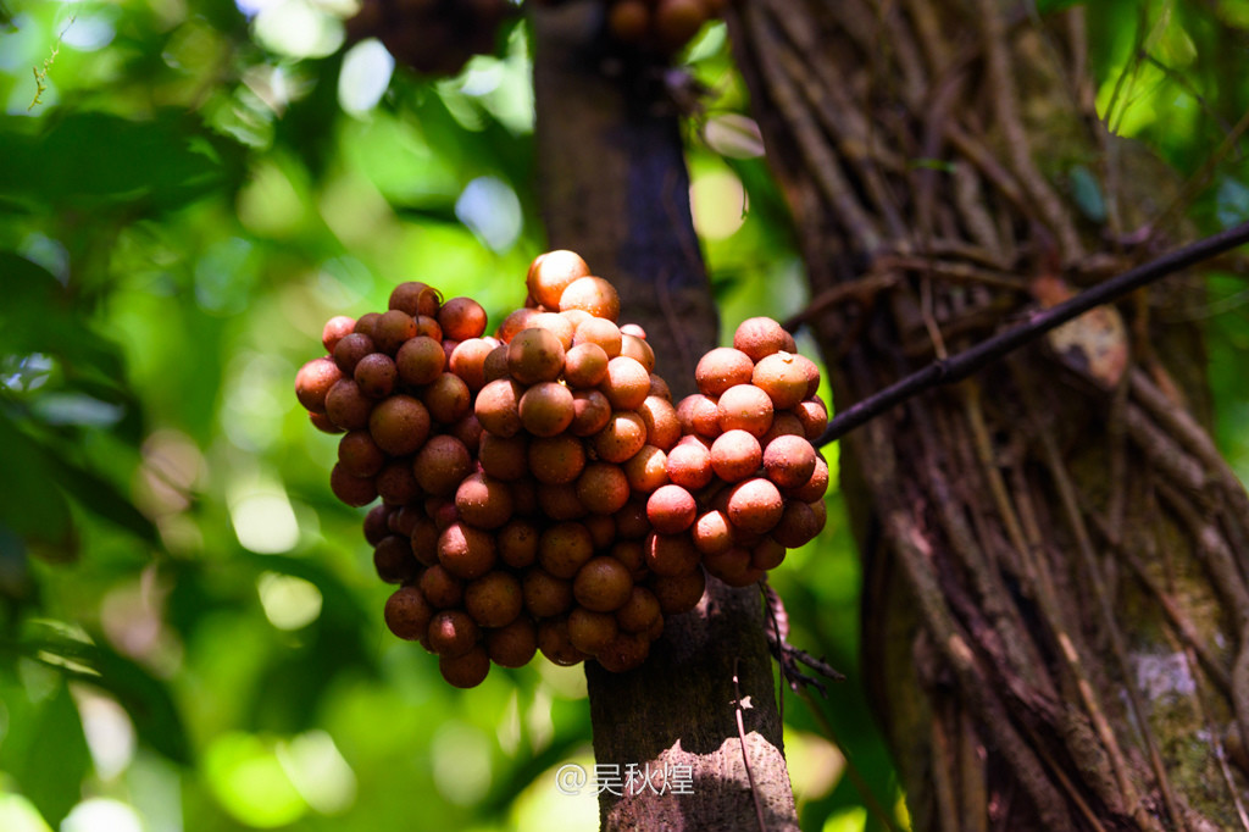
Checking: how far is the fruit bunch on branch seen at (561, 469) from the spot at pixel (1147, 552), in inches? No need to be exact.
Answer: My estimate is 12 inches.
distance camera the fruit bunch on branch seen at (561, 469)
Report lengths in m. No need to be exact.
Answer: It's 0.44 metres away.
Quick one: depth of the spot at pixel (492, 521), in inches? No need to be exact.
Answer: 18 inches or so.
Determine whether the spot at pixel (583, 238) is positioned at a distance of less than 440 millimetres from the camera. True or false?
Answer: False.
